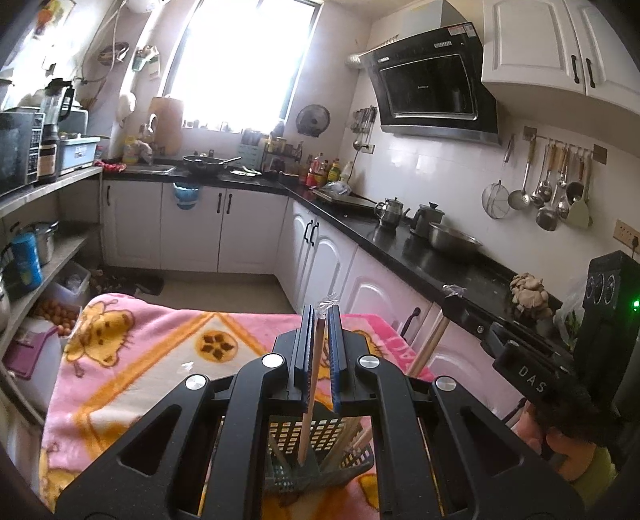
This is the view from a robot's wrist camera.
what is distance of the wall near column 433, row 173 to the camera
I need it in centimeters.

121.6 cm

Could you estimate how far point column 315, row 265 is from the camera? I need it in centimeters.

122.7 cm

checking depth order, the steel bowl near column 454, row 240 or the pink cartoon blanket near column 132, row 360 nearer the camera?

the pink cartoon blanket

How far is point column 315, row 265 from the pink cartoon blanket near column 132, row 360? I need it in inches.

38.1 in

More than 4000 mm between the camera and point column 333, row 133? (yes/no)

no

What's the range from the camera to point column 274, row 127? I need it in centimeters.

186.4 cm

